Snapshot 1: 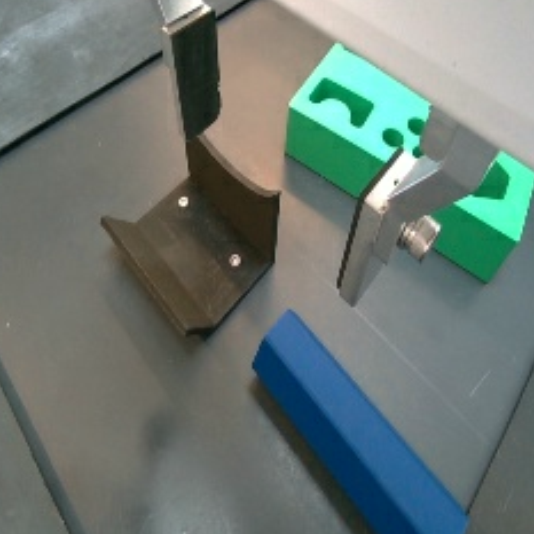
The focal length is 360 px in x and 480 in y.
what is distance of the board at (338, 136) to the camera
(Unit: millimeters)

354

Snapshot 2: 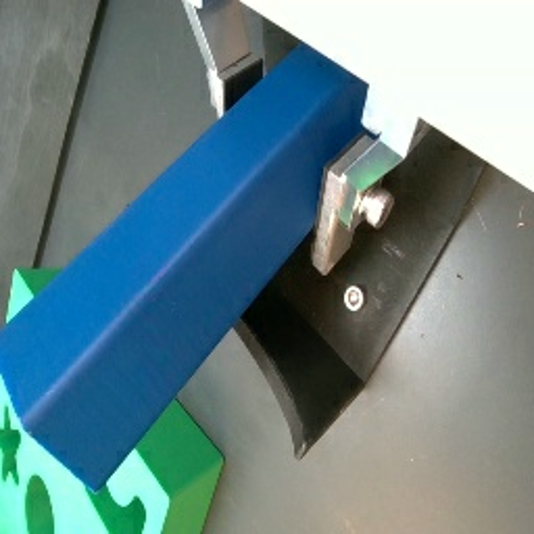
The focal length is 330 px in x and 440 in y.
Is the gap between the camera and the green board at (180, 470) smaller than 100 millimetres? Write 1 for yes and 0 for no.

0

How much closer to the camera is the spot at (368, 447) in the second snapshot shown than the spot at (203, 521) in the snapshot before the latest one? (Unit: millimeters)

78

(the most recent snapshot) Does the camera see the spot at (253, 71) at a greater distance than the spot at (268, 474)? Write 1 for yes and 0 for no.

0

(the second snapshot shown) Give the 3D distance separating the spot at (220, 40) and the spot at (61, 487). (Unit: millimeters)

263

